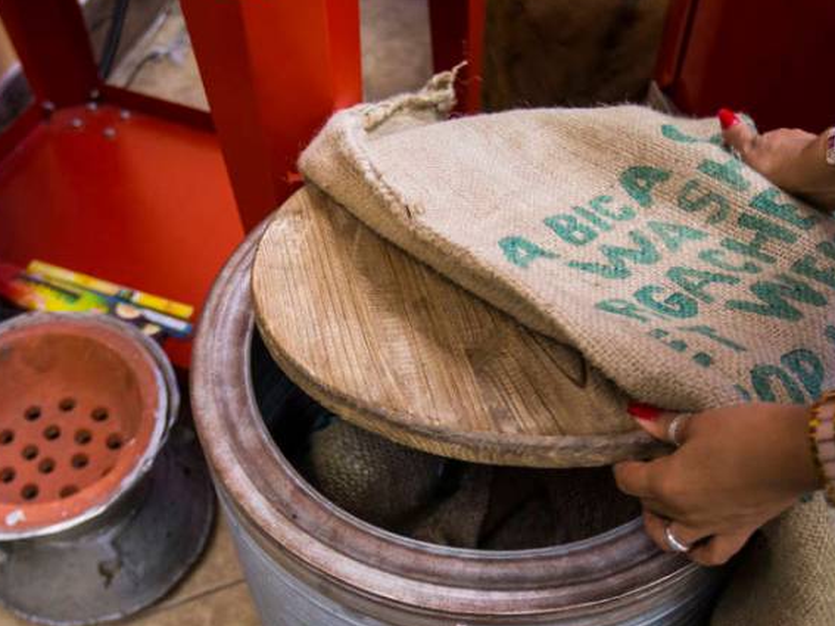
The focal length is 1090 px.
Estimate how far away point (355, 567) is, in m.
0.787
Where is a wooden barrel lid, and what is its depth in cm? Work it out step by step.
Location: (423, 351)
Endpoints: (258, 259), (620, 460)
Size in the image = sqrt((620 - 258)^2 + (460 - 259)^2) = 414 px
True size: about 29.7 cm
Depth = focal length * true size / size in the image = 1090 * 29.7 / 414 = 78.2 cm
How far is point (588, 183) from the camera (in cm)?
83.7
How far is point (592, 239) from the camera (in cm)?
79.7
